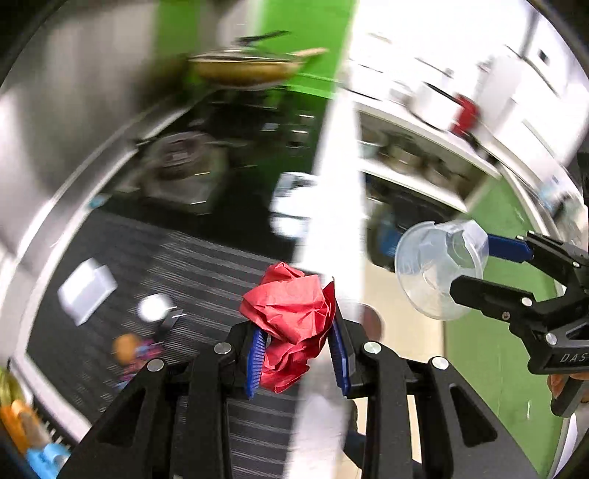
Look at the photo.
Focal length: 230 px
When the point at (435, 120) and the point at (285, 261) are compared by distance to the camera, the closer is the point at (285, 261).
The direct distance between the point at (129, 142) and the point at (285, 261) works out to 46.7 cm.
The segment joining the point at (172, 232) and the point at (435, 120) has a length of 111.8 cm.
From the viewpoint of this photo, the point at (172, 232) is 29.1 cm away.
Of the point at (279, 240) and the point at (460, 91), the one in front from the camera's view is the point at (279, 240).
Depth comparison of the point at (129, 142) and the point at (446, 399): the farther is the point at (129, 142).
